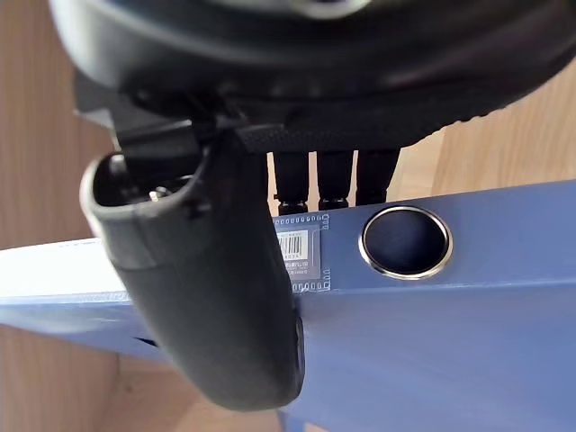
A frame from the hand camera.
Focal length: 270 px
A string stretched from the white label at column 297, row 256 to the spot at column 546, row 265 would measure 0.075 m.
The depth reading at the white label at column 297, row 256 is 0.099 m.
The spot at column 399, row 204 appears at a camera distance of 0.094 m.
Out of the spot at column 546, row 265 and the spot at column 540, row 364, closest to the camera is the spot at column 546, row 265.
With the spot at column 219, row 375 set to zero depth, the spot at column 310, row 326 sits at 0.030 m.
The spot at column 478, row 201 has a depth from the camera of 0.087 m.
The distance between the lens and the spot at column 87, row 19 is 0.041 m.
